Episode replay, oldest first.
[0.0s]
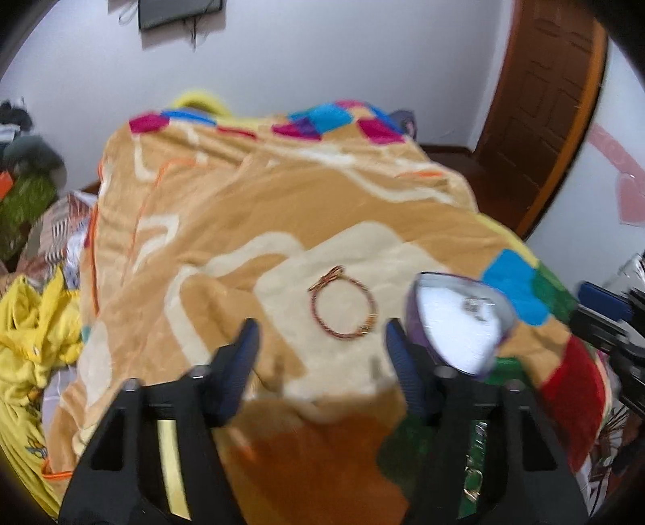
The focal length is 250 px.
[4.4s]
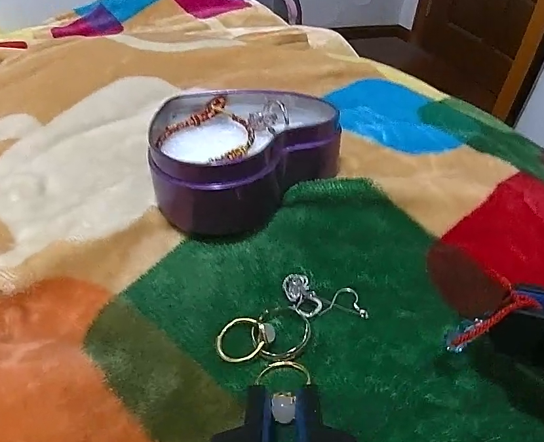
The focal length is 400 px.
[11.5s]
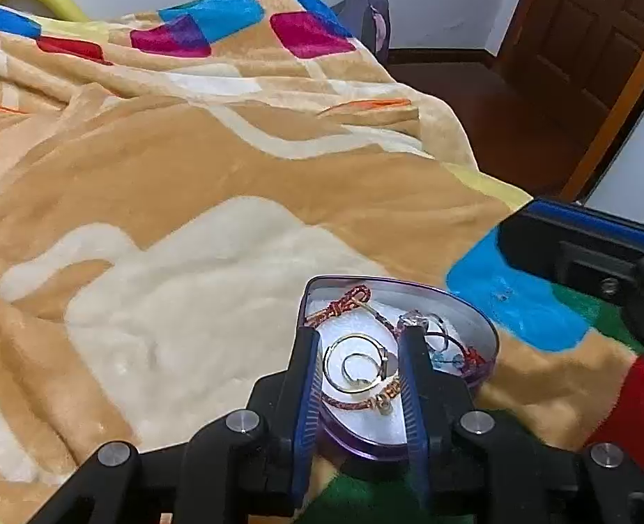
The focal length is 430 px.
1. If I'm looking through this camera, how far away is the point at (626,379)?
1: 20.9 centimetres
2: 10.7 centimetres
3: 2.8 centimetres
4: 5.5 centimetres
1
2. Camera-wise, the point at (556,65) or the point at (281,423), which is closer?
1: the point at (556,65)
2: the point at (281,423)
2
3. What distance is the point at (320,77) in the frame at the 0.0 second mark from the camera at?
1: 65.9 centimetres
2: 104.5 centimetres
2
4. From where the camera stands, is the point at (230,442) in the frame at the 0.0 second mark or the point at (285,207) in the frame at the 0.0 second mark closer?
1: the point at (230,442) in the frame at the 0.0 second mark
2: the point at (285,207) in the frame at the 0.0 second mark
1
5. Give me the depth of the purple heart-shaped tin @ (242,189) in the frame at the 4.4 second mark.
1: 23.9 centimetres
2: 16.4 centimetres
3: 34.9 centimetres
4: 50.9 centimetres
2
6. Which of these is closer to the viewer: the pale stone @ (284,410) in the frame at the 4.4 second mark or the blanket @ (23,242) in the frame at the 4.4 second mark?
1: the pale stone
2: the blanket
1
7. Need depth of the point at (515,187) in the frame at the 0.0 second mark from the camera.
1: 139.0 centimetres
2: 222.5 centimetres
1
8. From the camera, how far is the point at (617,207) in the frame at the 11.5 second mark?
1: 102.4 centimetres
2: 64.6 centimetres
1
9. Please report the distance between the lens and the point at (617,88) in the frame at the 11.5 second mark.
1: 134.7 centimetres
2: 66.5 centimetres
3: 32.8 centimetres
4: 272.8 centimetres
1
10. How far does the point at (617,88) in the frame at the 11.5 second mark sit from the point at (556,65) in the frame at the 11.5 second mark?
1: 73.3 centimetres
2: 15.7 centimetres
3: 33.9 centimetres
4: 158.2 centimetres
3
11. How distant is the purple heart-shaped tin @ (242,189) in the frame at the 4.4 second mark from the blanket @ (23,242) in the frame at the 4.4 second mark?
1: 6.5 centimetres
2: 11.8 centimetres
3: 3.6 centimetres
2
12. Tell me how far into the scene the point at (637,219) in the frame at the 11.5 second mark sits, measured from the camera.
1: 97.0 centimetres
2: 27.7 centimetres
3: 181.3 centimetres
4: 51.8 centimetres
1
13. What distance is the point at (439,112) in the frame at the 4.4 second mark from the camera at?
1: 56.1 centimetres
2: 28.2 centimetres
2
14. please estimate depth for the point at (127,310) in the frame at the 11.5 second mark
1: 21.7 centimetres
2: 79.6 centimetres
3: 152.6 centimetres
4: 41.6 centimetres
1
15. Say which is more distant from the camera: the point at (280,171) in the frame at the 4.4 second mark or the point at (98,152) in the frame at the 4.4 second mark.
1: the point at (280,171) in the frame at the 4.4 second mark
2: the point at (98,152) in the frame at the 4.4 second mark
2
